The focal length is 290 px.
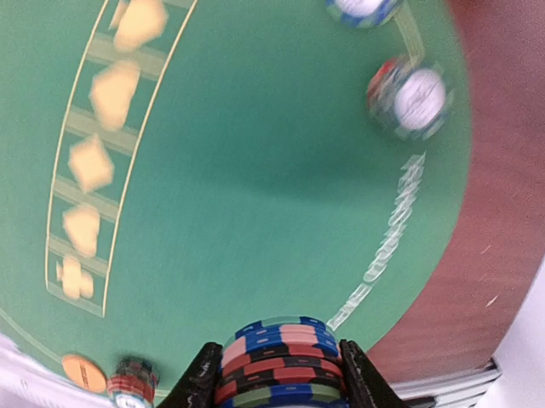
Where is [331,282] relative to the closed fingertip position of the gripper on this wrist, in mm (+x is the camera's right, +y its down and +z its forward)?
(35, -1, 92)

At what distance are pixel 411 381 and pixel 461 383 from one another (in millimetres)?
97

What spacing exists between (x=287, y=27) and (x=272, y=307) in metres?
0.172

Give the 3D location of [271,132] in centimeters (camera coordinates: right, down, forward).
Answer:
(-0.3, -3.7, 15.2)

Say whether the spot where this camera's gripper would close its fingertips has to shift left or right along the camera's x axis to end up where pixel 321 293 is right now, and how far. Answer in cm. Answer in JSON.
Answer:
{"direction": "right", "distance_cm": 2.8}

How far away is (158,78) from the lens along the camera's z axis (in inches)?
5.42

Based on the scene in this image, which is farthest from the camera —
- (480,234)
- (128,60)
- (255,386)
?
(480,234)

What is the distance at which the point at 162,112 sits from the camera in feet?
0.471

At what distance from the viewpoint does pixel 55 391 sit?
0.701 ft

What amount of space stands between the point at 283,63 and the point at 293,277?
5.03 inches

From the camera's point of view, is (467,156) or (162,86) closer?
(162,86)

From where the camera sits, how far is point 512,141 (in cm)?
16.5

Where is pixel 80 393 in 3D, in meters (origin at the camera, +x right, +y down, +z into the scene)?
(-0.213, 0.208, 0.215)

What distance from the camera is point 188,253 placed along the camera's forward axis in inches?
6.68

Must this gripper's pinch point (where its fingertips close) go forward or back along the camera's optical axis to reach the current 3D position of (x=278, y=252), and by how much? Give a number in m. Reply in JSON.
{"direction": "forward", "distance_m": 0.082}

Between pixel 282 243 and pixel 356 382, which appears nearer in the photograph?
pixel 356 382

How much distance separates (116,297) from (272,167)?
0.468ft

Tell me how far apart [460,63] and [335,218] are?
13.1 cm

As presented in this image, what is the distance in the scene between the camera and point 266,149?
6.07 inches

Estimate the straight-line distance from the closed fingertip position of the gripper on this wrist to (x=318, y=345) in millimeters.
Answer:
19

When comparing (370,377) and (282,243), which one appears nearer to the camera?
(370,377)

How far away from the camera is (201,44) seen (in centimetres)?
13.4

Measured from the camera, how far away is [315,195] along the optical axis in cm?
16.4

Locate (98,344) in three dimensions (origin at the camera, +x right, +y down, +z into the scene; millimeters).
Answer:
(-150, 120, 191)

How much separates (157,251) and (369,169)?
13.7 cm

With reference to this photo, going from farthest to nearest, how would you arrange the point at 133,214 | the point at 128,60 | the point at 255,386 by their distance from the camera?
the point at 133,214 > the point at 128,60 > the point at 255,386

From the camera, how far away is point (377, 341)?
0.206 m
